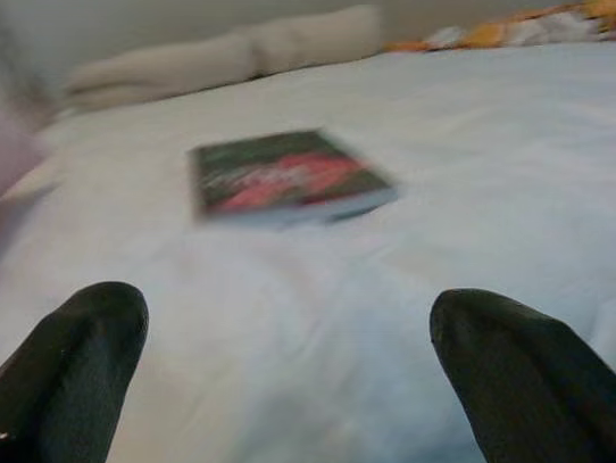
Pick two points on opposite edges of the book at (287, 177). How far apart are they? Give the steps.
Physical size ≈ 14.9 cm
Endpoints: (196, 185), (374, 171)
Size in the image = √((374 - 196)² + (185 - 171)²) = 179 px
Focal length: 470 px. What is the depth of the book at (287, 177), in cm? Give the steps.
Distance from the camera = focal length · physical size / size in the image = 470 · 14.9 / 179 = 39.1 cm
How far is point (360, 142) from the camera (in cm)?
48.6
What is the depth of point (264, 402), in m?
0.210
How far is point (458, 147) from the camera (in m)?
0.426
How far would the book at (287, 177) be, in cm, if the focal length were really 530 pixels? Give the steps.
Distance from the camera = focal length · physical size / size in the image = 530 · 14.9 / 179 = 44.1 cm
